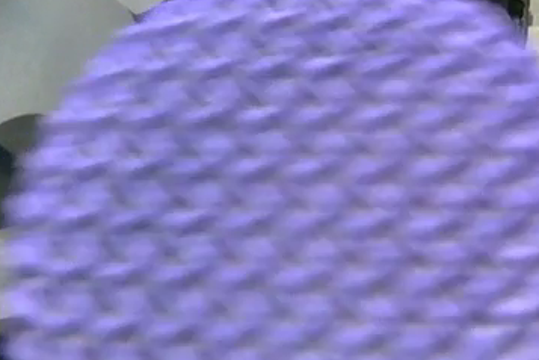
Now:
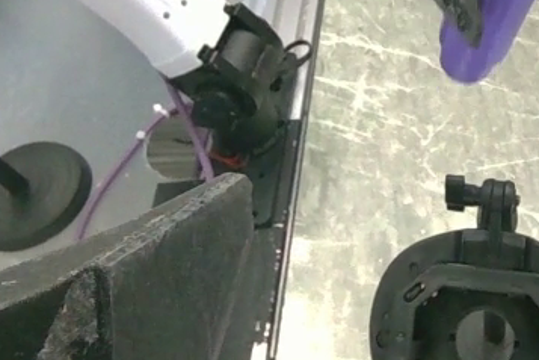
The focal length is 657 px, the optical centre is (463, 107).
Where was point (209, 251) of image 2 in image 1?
on the gripper
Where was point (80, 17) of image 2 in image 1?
out of view
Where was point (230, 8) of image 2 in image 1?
out of view
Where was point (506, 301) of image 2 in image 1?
hidden
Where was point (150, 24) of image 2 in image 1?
out of view
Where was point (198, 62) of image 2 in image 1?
out of view
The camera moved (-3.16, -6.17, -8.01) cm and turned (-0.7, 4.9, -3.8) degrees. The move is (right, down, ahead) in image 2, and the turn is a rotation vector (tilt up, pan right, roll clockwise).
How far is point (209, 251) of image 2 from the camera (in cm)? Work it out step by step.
Match in image 1: it moves with the camera, so can't triangulate
Depth by eye ≈ 12.6 cm
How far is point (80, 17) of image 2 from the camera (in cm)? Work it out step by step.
Match in image 1: out of view, so can't triangulate
Depth by eye ≈ 75.1 cm
